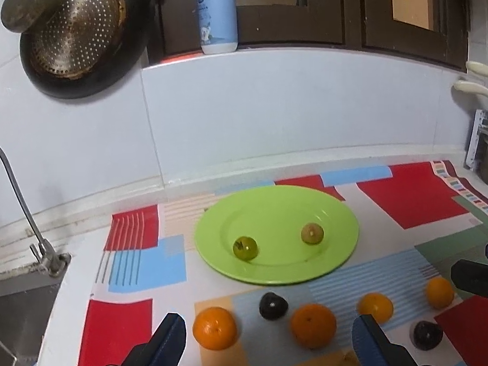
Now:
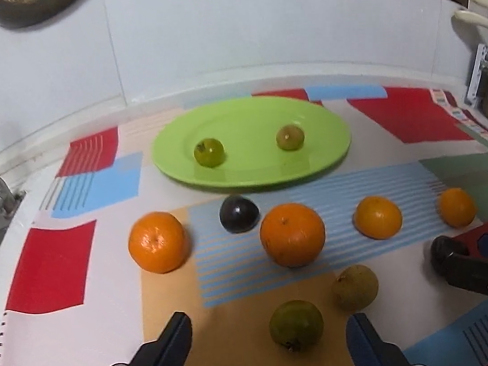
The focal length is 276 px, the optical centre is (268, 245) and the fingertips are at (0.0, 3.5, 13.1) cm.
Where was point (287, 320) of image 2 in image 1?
out of view
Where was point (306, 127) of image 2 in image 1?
[324, 224]
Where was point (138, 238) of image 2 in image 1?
[202, 327]
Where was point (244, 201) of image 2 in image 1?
[278, 298]
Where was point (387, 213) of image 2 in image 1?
[382, 306]
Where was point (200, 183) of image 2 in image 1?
[241, 279]
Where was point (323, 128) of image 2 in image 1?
[337, 223]
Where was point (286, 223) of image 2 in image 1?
[309, 320]
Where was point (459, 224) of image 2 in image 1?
[440, 306]
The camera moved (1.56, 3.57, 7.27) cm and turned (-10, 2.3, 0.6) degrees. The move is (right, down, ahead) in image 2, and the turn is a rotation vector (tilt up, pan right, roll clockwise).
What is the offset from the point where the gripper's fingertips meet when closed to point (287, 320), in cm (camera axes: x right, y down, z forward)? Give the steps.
In image 1: out of view, so can't triangulate
Depth by eye ≈ 13.0 cm
Right of the camera = (x - centre x) × depth / focal length = (287 - 268) × 13.0 / 276 = 0.9 cm
Down from the camera = (y - centre y) × depth / focal length = (320 - 245) × 13.0 / 276 = 3.5 cm
Offset = (right, down, depth) - fingertips = (0.9, 3.5, 13.0) - (0.0, 3.5, 13.1) = (0.9, 0.0, -0.1) cm
Between the fingers? yes
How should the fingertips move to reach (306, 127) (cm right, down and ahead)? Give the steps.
In image 1: (324, 224)
Lens distortion: too large to triangulate
Depth by eye ≈ 29.8 cm
Right of the camera ≈ 4.4 cm
Down from the camera ≈ -13.8 cm
Offset = (right, down, depth) - fingertips = (4.4, -13.8, 29.8) - (0.0, 3.5, 13.1) = (4.4, -17.3, 16.7) cm
Between the fingers? no
